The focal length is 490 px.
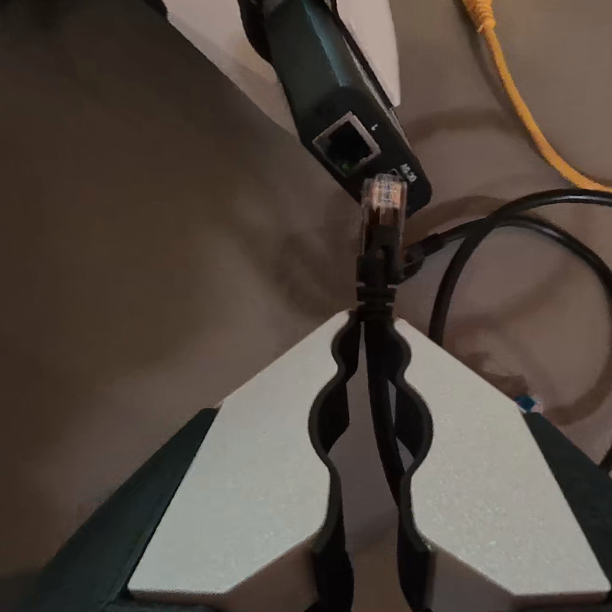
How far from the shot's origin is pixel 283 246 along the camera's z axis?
0.803ft

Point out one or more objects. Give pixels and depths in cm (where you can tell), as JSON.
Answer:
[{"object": "orange cord", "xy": [572, 171]}, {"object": "switch", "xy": [327, 75], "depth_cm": 13.2}]

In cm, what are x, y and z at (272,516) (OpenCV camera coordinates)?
(-0.5, 3.3, 7.3)

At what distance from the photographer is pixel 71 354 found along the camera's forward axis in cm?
23.0

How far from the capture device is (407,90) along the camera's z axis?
265mm

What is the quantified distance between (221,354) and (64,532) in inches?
3.87

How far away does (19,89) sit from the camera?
256 millimetres

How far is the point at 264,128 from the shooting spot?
25.7 centimetres

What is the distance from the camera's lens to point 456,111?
0.865ft

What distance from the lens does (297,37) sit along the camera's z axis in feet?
0.483

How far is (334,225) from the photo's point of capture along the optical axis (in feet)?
0.813

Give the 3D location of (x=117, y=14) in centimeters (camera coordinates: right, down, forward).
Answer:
(-8.5, -13.5, 26.6)
